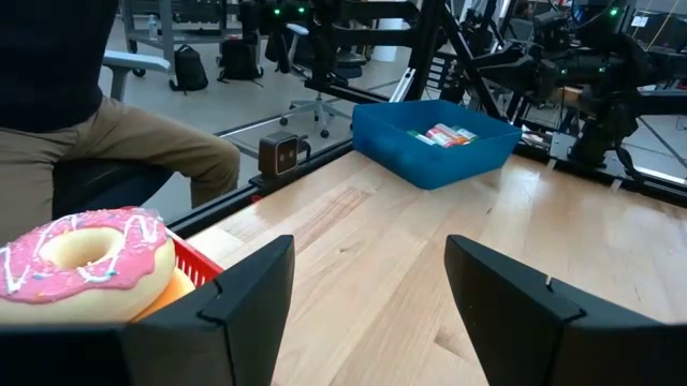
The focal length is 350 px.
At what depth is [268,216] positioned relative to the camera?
0.379m

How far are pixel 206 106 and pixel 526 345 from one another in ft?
11.152

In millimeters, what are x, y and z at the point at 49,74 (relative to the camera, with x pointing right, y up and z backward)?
(-492, 197, -582)

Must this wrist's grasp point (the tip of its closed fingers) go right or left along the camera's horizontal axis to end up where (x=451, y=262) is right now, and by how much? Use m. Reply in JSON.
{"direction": "right", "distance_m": 0.022}

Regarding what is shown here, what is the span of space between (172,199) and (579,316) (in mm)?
2000

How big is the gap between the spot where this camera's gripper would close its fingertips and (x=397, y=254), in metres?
0.252

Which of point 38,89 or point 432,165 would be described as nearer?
point 432,165

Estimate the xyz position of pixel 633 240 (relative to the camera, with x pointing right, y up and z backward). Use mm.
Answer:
(386, -66, -457)

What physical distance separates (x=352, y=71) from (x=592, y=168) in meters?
2.523

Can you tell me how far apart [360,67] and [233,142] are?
4.085ft

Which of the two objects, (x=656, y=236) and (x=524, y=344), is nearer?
(x=524, y=344)

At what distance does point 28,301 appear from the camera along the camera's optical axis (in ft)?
0.456

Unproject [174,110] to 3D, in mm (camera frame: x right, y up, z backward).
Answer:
(-1414, 678, -2926)

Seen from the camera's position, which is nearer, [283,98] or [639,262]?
[639,262]

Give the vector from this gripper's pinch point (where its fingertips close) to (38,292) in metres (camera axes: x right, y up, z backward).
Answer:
(-0.135, -0.023, -0.033)

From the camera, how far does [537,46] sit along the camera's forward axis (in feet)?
1.894

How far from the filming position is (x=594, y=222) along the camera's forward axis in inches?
19.12

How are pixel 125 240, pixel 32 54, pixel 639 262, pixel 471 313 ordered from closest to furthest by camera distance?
pixel 471 313 → pixel 125 240 → pixel 639 262 → pixel 32 54

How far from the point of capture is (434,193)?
0.489m

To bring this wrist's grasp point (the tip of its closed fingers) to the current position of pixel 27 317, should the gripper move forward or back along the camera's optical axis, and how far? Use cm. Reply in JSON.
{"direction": "forward", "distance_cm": 2.8}

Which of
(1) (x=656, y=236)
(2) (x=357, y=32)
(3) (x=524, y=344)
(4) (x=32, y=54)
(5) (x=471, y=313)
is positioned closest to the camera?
(3) (x=524, y=344)

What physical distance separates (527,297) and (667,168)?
15.100 feet

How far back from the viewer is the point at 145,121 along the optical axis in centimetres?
77.1

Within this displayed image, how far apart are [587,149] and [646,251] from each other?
258 mm

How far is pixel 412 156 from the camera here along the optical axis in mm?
491

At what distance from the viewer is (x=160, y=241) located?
0.183 metres

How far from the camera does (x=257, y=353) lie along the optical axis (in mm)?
72
